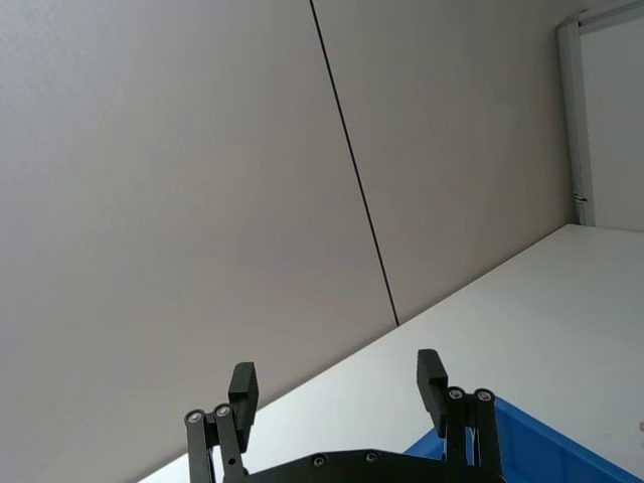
How far into the scene is the surface at (331, 215), counting from the camera? Roughly is fine. Reply in plain English. Answer: The camera is 525 millimetres from the surface at (331, 215).
Depth of the surface at (289, 323) from the viewer? Roughly is fine. Reply in plain English. Answer: It's 512 millimetres away.
Tell me if the surface at (616, 278) is farther away than the surface at (532, 145). True or false? Answer: false
Measured from the camera, is the surface at (280, 338) farther than the surface at (542, 103)? True or false? Answer: false
Does the surface at (626, 46) fall at a range of less than 1400 millimetres from the camera? True or false? Answer: true
